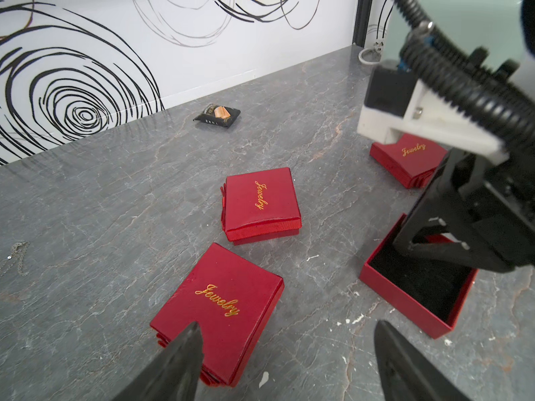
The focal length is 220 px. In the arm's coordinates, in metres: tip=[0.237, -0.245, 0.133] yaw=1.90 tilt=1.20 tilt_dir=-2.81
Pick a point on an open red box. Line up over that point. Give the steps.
Open red box: pixel (399, 306)
Spot straight below the gripper: (289, 373)
Gap right in the image ≈ 0.105 m
Gap up in the image ≈ 0.048 m
Image right, in the arm's axes = (cos(yaw), sin(yaw)) = (cos(1.90), sin(1.90)) = (-0.323, 0.946)
Image up, in the arm's axes = (-sin(yaw), cos(yaw)) = (-0.946, -0.323)
Move = gap right * image right + gap up * image up = 0.105 * (-0.323, 0.946) + 0.048 * (-0.946, -0.323) = (-0.079, 0.084) m
New position = tip + move = (0.237, -0.245) + (-0.079, 0.084) = (0.158, -0.161) m
Length of the move = sqrt((-0.079)^2 + 0.084^2) = 0.115 m
Lined up before the move (within 0.02 m)? 0.115 >= 0.02, so no
